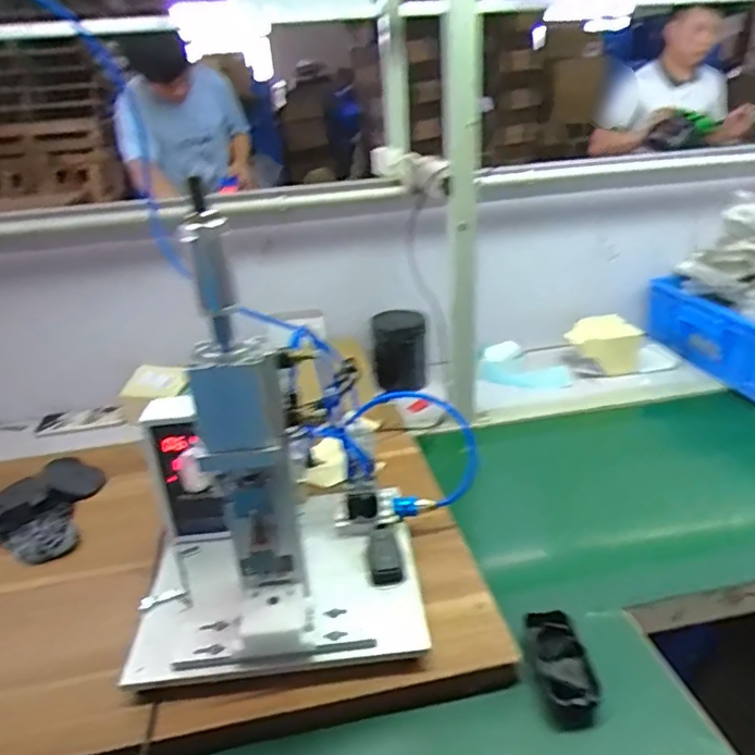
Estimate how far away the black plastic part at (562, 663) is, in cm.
61.5
